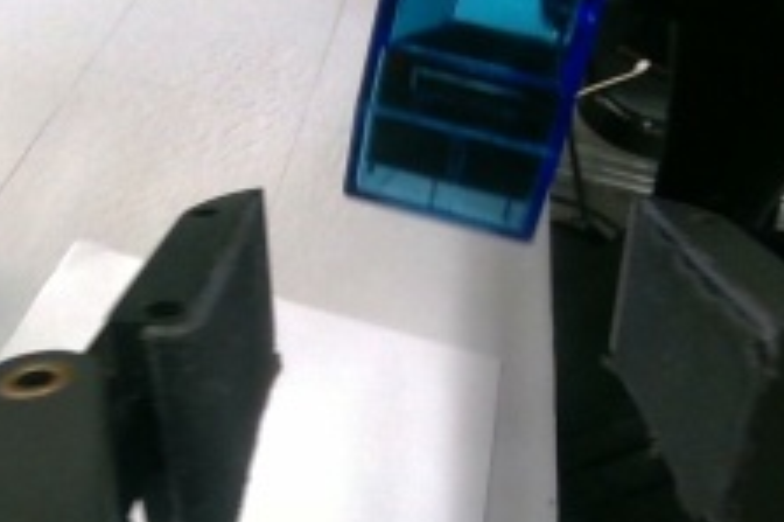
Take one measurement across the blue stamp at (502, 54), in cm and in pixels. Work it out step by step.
Real size ≈ 3.1 cm
Opposite edges: (380, 21), (582, 76)
Size in the image = √((582 − 380)² + (76 − 21)²) = 209 px
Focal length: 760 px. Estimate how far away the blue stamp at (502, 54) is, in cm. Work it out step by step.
Depth = focal length × real size / size in the image = 760 × 3.1 / 209 = 11.3 cm
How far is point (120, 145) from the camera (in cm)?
28.8
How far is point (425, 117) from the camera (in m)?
0.117
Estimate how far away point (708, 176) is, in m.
0.435
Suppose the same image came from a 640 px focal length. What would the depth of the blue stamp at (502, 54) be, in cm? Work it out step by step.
Depth = focal length × real size / size in the image = 640 × 3.1 / 209 = 9.5 cm
